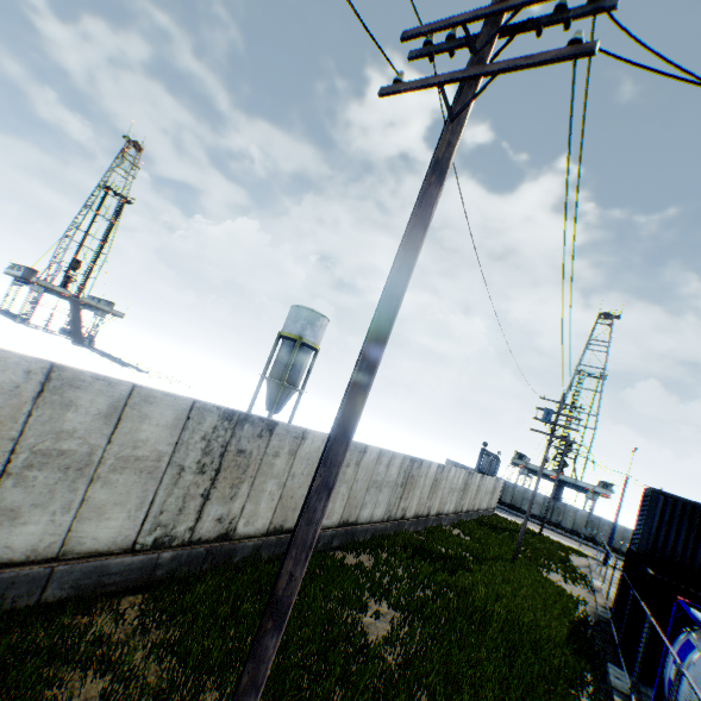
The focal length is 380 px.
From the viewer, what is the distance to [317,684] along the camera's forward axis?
590 centimetres

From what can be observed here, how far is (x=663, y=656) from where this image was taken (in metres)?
9.28

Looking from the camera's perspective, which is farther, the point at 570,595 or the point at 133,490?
the point at 570,595

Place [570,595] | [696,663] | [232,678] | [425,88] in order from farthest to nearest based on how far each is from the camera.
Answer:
[570,595]
[696,663]
[232,678]
[425,88]

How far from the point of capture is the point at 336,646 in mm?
7596

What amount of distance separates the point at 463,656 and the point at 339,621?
2911 mm

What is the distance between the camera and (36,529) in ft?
18.0

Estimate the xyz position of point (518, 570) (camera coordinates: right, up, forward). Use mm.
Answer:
(8147, -10747, 18393)

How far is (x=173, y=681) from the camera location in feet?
16.0

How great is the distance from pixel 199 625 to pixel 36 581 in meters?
2.63

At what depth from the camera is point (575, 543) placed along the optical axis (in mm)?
42317

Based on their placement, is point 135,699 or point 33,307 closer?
point 135,699

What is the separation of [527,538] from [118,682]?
32.9 m

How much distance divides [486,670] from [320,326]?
102ft

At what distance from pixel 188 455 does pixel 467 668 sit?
24.9 feet

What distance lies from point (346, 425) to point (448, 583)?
43.3 feet

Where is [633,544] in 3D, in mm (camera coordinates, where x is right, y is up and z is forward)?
(12423, -8556, 16728)

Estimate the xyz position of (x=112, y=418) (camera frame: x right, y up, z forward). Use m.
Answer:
(-3.86, -1.11, 6.07)

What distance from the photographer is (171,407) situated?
6.90 m

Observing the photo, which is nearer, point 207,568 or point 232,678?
point 232,678

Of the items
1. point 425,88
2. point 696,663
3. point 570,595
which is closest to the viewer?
point 425,88

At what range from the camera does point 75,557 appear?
6.03 m

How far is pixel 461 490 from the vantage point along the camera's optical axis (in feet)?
83.1
